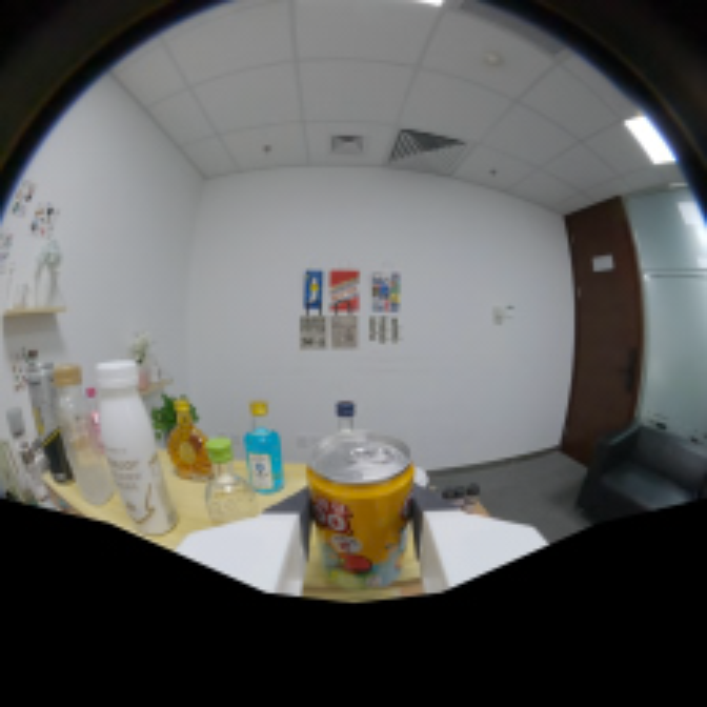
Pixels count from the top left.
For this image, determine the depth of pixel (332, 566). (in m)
about 0.106 metres

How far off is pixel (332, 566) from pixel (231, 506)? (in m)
about 0.085 metres

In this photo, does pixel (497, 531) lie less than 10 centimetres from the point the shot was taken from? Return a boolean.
true

